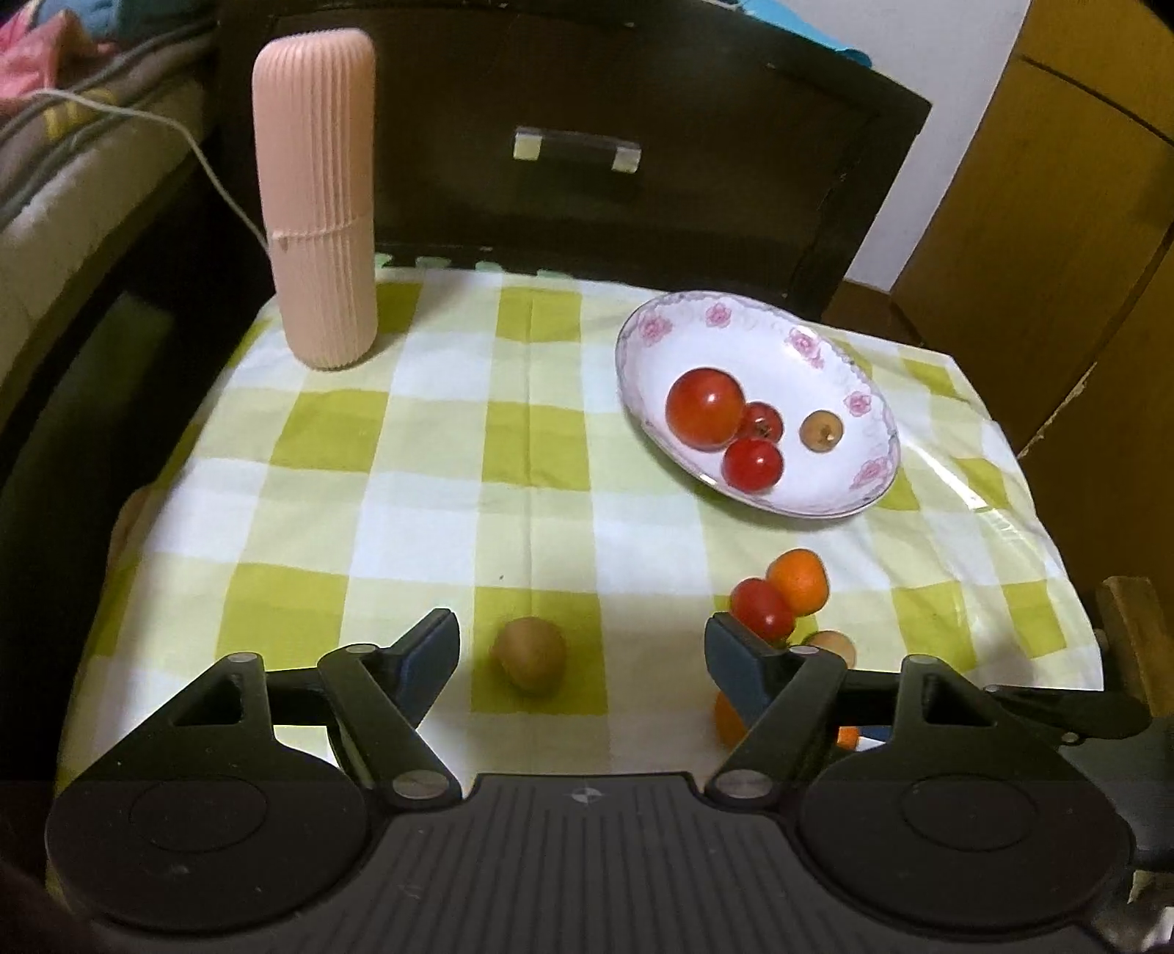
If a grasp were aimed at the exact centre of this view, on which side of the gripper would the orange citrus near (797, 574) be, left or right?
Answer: Right
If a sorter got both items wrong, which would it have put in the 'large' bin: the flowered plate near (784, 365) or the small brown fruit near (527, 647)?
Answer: The small brown fruit
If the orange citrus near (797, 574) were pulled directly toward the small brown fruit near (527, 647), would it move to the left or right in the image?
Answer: Left
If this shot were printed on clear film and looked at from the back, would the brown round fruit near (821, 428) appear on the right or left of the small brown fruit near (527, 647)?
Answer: Left
